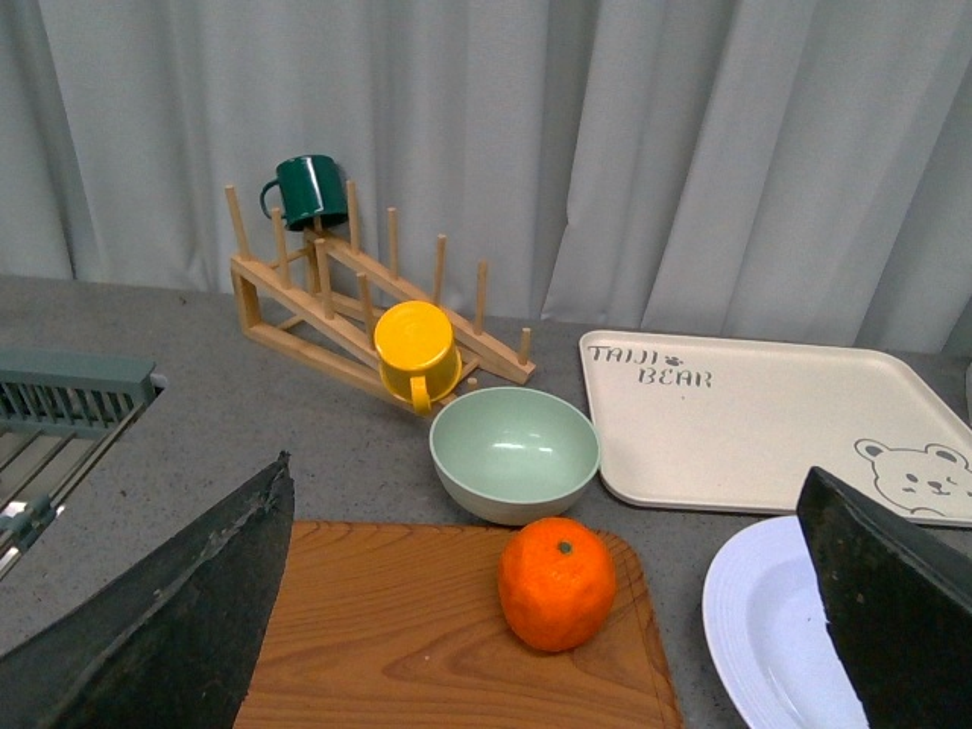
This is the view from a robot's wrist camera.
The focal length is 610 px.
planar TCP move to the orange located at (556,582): right 31 mm, then down 213 mm
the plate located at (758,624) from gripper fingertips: 373 mm
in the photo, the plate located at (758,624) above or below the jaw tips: below
